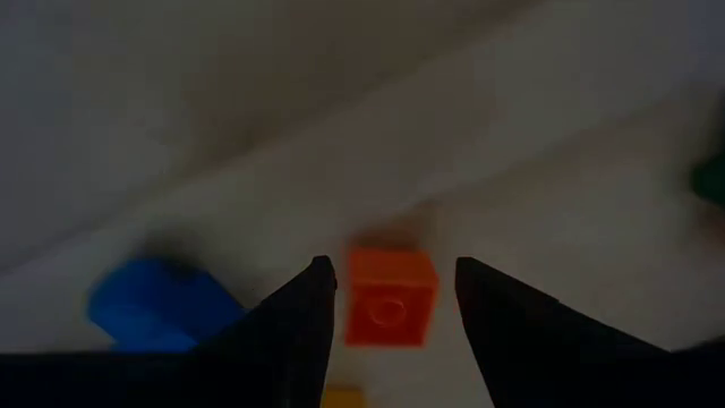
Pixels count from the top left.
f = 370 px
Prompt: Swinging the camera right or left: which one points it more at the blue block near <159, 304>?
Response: left

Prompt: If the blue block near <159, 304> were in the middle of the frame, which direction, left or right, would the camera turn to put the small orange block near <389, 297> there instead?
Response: right

